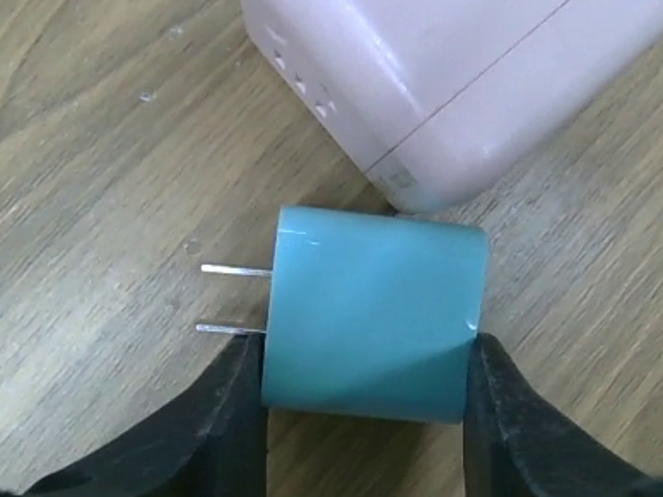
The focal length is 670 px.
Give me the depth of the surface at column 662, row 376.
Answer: Roughly 0.163 m.
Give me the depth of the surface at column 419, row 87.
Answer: Roughly 0.101 m.
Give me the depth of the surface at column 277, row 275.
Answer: Roughly 0.132 m.
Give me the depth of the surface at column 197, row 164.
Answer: Roughly 0.156 m.
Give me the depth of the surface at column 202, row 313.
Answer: Roughly 0.156 m.
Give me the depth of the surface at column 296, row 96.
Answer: Roughly 0.157 m.
